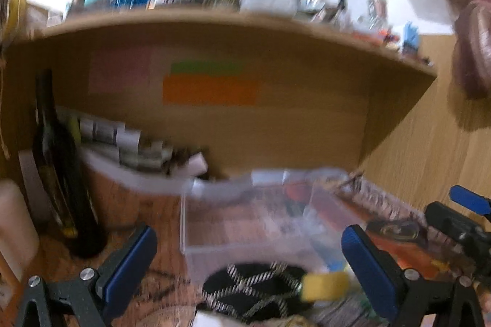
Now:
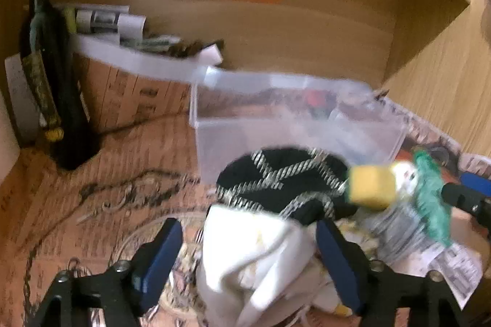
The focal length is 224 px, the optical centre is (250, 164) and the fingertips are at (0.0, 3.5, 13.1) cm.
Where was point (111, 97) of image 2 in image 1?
[115, 203]
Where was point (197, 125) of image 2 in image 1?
[185, 251]
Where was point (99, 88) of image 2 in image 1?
[104, 194]
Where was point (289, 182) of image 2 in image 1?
[256, 287]
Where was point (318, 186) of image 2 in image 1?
[279, 289]
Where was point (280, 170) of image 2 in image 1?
[250, 278]
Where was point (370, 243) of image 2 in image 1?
out of view
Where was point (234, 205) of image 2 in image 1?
[214, 307]
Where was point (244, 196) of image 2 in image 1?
[222, 299]
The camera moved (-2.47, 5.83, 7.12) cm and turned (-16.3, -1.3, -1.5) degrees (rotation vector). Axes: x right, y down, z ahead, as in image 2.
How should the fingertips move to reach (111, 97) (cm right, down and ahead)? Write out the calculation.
Match in image 1: (115, 203)
Lens distortion: too large to triangulate
Depth by eye ~ 24.7 cm
Right of the camera ~ -18.5 cm
Down from the camera ~ -9.0 cm
Offset = (right, down, depth) - fingertips = (-18.5, -9.0, 24.7) - (0.0, 3.5, 13.1) = (-18.5, -12.5, 11.6) cm
Is that point where the fingertips would close? no
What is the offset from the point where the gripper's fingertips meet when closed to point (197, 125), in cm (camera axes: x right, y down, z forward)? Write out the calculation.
Match in image 1: (185, 251)
Lens distortion: too large to triangulate
Depth by eye ~ 17.5 cm
Right of the camera ~ -4.3 cm
Down from the camera ~ -3.2 cm
Offset = (right, down, depth) - fingertips = (-4.3, -3.2, 17.5) - (0.0, 3.5, 13.1) = (-4.3, -6.7, 4.4) cm
Is that point where the fingertips would close? no
